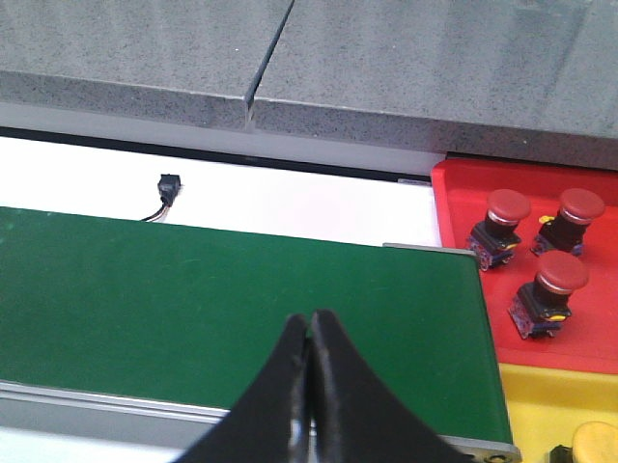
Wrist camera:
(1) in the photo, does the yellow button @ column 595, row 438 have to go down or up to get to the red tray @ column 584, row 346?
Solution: up
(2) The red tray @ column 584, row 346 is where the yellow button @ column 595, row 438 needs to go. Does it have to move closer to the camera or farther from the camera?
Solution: farther
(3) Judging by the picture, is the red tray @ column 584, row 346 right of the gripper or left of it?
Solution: right
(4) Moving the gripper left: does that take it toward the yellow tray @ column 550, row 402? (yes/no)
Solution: no
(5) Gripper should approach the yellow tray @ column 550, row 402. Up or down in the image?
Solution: down
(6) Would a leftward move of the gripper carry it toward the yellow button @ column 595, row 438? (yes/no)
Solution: no
